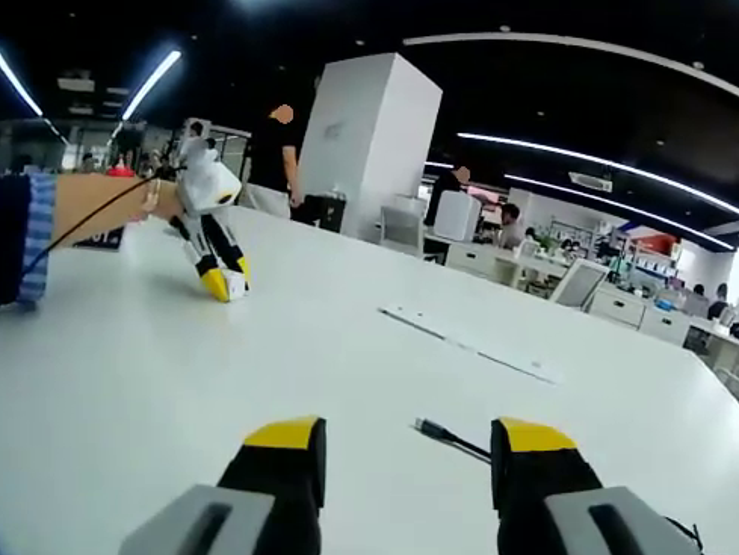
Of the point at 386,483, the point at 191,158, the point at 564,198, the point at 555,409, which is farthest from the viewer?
the point at 564,198

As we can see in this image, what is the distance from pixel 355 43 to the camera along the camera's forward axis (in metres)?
2.83

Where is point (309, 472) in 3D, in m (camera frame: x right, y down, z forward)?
(-0.018, 0.053, 0.075)

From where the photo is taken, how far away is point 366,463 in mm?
197

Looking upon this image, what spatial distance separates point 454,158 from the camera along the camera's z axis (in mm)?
5164

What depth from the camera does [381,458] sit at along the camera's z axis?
0.20 metres

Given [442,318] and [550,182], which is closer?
[442,318]

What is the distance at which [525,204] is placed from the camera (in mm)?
4630

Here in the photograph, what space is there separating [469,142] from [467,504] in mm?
5651

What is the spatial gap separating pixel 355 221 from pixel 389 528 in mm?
3037

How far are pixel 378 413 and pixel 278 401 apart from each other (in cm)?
8.6

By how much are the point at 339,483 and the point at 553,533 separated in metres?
0.17

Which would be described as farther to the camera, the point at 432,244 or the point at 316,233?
the point at 432,244

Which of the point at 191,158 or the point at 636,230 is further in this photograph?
the point at 636,230

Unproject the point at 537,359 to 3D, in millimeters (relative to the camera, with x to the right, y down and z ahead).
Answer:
(248, 123, 420)

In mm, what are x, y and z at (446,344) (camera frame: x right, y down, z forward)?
(108, 95, 437)

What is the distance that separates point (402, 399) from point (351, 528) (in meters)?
0.15

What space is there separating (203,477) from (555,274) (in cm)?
246.1

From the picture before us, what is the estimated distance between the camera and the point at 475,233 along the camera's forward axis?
113.81 inches

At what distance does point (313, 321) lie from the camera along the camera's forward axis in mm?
429

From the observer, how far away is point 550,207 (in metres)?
4.41

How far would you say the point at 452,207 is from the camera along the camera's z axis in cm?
254.7

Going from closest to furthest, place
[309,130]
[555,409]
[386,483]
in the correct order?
[386,483] < [555,409] < [309,130]
